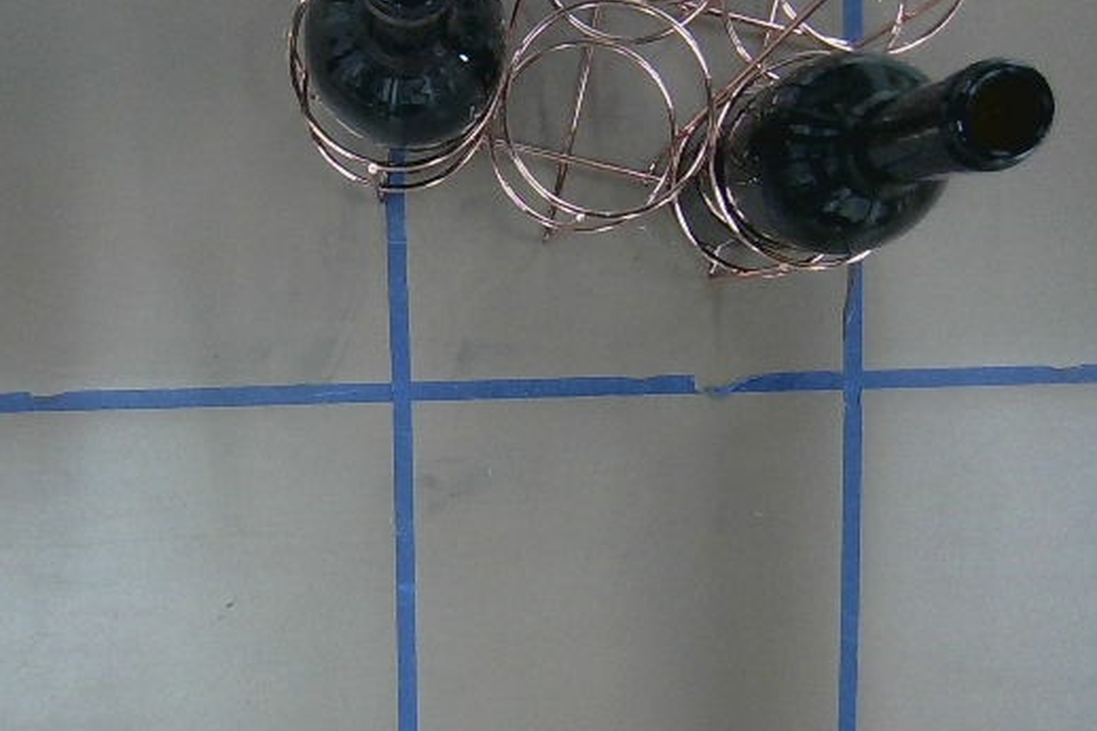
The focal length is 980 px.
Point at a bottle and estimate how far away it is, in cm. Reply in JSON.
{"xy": [403, 18], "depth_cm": 25.1}
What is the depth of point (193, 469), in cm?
50.5
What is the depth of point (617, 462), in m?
0.513
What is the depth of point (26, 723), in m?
0.513
